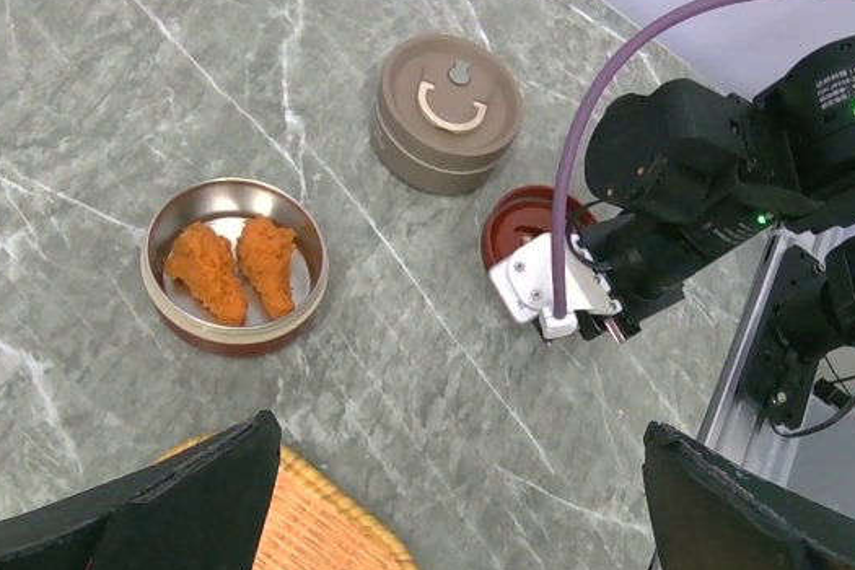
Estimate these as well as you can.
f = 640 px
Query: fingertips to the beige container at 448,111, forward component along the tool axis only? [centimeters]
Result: 38.2 centimeters more.
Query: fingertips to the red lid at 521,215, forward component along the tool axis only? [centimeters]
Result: 36.5 centimeters more.
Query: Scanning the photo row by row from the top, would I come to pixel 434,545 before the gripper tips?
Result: No.
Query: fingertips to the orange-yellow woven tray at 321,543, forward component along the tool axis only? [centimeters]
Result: 8.6 centimeters more.
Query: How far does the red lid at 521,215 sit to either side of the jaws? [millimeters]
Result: Best guess: 33 millimeters to the right.
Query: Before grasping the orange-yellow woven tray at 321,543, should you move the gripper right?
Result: No.
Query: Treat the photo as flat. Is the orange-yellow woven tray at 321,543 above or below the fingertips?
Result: In the photo, the orange-yellow woven tray at 321,543 is below the fingertips.
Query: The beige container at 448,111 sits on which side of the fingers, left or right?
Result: Pretty sure it's left.
